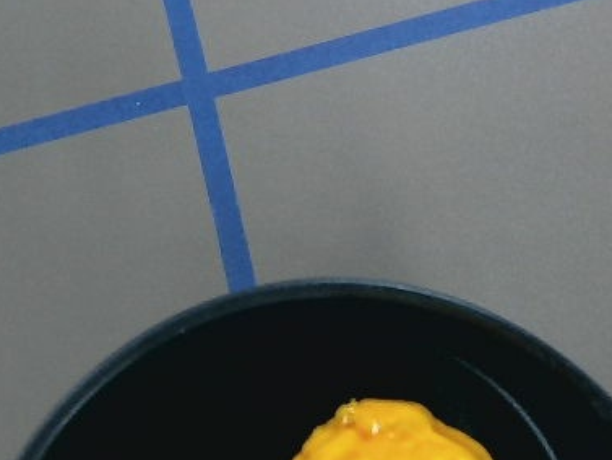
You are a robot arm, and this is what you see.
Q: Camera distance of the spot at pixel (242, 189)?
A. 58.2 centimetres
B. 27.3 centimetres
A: B
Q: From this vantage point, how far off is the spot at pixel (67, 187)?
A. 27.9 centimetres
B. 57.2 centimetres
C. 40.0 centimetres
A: A
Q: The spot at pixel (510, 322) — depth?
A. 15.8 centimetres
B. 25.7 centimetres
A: B
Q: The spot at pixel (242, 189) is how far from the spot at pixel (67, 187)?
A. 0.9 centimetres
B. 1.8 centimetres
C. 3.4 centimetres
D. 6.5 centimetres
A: D
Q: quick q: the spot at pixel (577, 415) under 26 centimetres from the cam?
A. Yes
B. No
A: A
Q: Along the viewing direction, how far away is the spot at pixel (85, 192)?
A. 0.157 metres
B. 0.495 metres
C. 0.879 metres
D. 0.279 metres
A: D
